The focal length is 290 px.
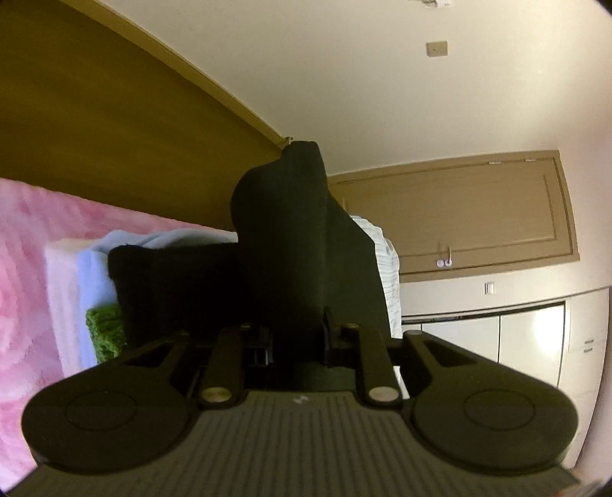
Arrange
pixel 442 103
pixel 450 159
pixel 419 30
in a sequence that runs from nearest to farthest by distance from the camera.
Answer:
pixel 419 30 < pixel 442 103 < pixel 450 159

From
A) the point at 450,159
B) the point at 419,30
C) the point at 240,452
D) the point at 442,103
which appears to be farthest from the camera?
the point at 450,159

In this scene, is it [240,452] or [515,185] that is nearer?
[240,452]

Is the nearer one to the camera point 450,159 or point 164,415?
point 164,415

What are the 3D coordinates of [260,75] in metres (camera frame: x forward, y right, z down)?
(1.091, -0.165, -0.781)

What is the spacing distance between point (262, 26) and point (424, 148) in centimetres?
131.4

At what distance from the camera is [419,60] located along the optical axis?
37.62 inches

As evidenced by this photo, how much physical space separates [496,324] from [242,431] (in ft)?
6.862

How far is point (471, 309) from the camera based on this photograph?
165.5 cm

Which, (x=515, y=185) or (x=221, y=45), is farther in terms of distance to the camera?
(x=515, y=185)

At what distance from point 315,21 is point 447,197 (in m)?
1.380

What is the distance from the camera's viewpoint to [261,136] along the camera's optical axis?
162.7cm

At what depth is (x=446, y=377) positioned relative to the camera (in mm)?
66

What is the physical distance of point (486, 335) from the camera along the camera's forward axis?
5.287 ft

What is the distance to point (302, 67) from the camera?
1.047 metres

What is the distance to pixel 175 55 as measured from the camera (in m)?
0.920

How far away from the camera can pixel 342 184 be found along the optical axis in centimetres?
205.4

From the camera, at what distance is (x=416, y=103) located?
4.111 feet

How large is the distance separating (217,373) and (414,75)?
55.47 inches

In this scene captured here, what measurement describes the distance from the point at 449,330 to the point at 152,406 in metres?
2.037

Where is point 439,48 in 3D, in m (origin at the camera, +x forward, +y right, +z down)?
(0.854, 0.576, -0.840)

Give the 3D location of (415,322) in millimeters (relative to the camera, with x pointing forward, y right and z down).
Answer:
(1819, 798, 457)

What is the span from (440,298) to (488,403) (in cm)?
194.0
